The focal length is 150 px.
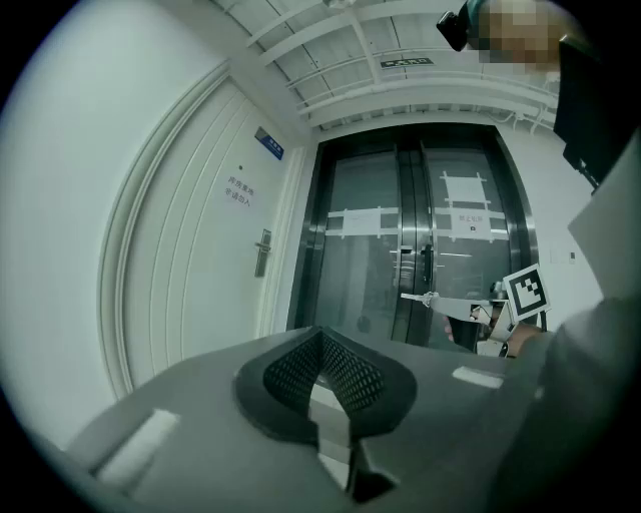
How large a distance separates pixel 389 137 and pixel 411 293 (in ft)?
4.745

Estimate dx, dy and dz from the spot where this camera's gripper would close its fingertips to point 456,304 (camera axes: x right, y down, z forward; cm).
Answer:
(20.0, 2.5, 6.9)

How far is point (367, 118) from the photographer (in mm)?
1276

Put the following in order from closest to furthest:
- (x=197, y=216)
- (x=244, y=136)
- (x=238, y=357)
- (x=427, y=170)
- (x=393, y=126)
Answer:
(x=238, y=357), (x=197, y=216), (x=244, y=136), (x=427, y=170), (x=393, y=126)

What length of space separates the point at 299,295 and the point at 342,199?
938mm

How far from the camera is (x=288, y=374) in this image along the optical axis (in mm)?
69

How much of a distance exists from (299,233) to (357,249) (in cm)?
50.5

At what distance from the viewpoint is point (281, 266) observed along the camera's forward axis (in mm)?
1096

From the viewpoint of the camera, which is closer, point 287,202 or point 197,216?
point 197,216

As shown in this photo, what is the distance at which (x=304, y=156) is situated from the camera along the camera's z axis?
1.256m

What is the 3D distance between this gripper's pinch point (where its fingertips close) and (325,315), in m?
1.187

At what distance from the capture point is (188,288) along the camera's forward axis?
0.590 metres

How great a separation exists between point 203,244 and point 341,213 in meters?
1.076

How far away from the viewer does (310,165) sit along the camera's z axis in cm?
138.2

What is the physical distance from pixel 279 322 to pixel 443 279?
1235mm

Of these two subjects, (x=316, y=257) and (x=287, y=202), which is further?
(x=316, y=257)

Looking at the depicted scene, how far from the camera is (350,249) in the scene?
3.994 feet

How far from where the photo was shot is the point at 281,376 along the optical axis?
65mm

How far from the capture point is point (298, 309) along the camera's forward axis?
1.229 meters

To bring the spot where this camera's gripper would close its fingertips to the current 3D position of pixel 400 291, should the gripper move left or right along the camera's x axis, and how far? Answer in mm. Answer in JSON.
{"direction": "right", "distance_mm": 540}

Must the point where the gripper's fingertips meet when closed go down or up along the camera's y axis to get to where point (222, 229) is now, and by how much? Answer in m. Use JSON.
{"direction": "up", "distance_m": 0.181}

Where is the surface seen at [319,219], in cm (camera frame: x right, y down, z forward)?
(-0.5, -31.4, 140.1)

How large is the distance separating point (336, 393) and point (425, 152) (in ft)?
5.349

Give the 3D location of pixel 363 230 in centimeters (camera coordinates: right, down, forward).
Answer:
(34.6, -18.1, 119.3)

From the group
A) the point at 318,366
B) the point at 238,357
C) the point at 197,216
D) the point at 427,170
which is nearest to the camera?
the point at 238,357

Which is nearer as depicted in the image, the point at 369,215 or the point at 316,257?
the point at 369,215

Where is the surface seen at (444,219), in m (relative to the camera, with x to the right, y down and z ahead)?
(0.882, -0.237, 0.887)
